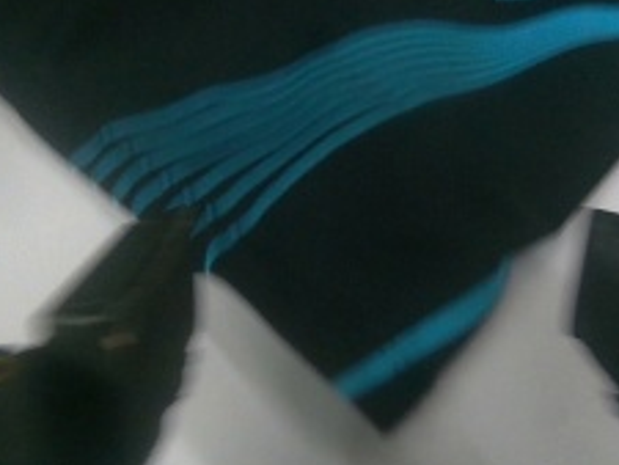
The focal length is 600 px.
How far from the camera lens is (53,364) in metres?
0.066

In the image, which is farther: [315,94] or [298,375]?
[315,94]

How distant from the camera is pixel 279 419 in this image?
149 millimetres

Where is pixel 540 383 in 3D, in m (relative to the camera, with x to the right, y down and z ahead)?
(0.057, 0.037, 0.148)

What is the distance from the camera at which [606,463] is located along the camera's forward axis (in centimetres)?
13.9

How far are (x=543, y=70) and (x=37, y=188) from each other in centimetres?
16.2

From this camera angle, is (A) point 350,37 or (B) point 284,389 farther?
(A) point 350,37

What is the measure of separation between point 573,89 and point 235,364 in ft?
0.430

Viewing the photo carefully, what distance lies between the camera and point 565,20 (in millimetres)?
196

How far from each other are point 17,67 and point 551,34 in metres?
0.178

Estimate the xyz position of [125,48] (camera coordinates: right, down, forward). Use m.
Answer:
(-0.062, -0.062, 0.200)

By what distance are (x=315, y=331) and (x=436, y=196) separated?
50 mm

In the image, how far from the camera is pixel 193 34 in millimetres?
201

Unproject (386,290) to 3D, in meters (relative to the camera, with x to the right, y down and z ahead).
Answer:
(0.020, 0.015, 0.158)

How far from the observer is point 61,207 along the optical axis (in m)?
0.181

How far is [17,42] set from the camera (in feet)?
0.667

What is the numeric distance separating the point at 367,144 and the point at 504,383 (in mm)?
75

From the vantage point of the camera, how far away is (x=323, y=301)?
159 millimetres

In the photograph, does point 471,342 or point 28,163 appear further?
point 28,163

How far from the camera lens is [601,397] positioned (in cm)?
14.5
